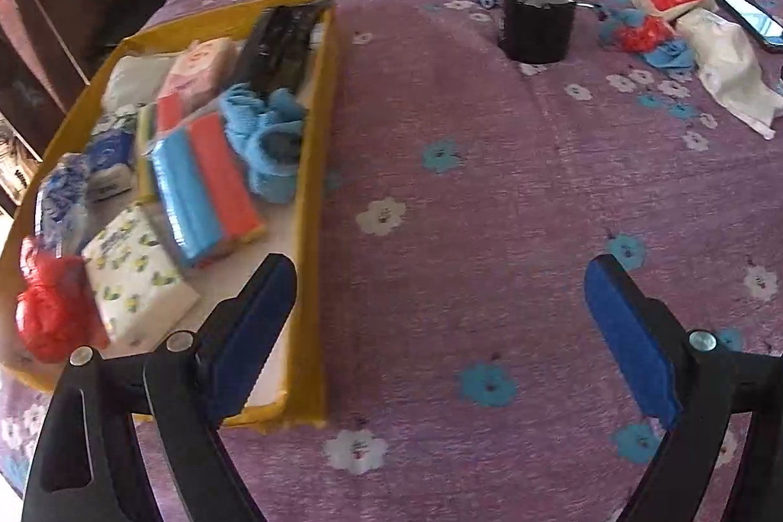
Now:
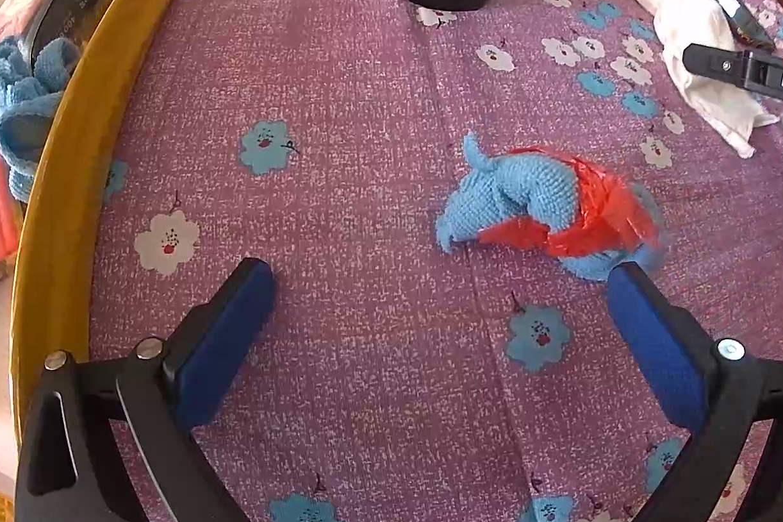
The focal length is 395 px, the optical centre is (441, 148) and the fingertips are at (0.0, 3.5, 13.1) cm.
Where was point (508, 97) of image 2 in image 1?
[590, 116]
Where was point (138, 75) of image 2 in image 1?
[333, 116]
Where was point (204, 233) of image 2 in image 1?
[409, 209]
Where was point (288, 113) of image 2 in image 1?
[450, 136]
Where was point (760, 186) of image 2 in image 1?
out of view
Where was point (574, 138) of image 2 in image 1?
[637, 138]
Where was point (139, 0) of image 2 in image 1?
[328, 66]
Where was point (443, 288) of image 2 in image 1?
[566, 225]
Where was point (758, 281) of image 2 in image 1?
out of view
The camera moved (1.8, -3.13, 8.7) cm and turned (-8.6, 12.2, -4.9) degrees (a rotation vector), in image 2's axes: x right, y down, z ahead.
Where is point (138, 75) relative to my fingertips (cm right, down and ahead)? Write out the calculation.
In image 1: (333, 116)
Lens distortion: too large to triangulate
Depth ~ 14.0 cm
Right of the camera ~ -14.0 cm
Down from the camera ~ -3.3 cm
From the fingertips = (right, down, depth) - fingertips = (-14.0, -3.3, 14.0) - (0.0, 3.5, 13.1) = (-14.0, -6.8, 0.9) cm
If I closed now, would that point be between the fingertips? no
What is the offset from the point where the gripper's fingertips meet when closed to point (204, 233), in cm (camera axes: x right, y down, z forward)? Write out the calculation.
In image 1: (409, 209)
Lens distortion: too large to triangulate
Depth ~ 11.3 cm
Right of the camera ~ -8.0 cm
Down from the camera ~ 2.9 cm
From the fingertips = (right, down, depth) - fingertips = (-8.0, 2.9, 11.3) - (0.0, 3.5, 13.1) = (-8.0, -0.6, -1.8) cm
If I closed now, would that point be between the fingertips? no
